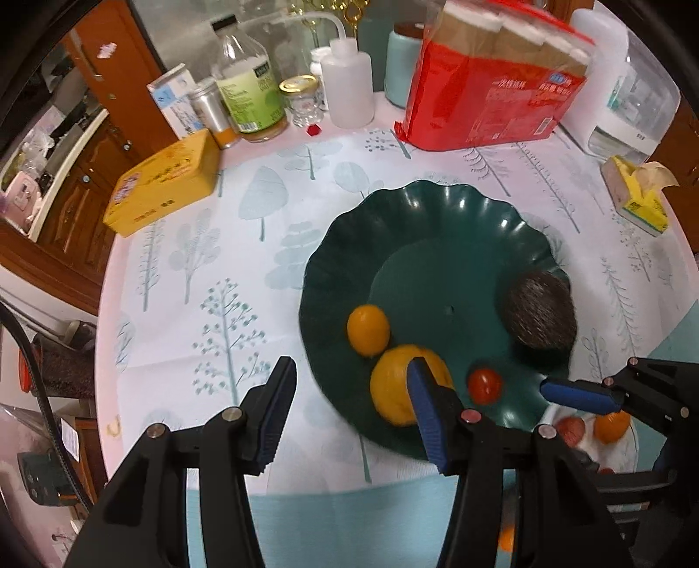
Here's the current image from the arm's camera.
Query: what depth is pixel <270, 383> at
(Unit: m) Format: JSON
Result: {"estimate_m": 0.098}
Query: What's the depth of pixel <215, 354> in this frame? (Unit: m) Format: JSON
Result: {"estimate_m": 0.219}
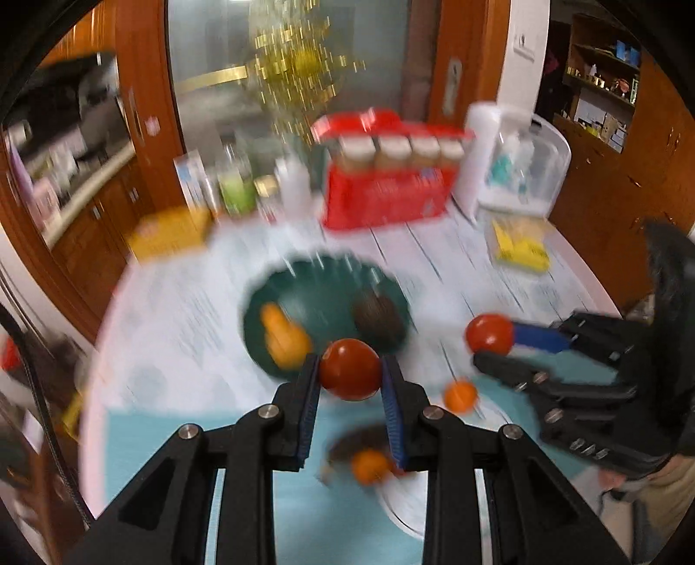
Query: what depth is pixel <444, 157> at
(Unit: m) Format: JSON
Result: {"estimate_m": 0.431}
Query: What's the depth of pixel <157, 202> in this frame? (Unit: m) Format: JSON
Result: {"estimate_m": 0.548}
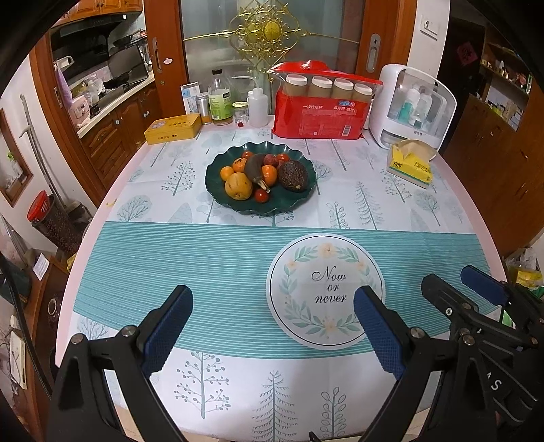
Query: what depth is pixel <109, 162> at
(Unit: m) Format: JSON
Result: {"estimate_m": 1.099}
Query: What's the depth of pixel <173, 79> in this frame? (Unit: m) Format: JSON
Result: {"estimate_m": 0.540}
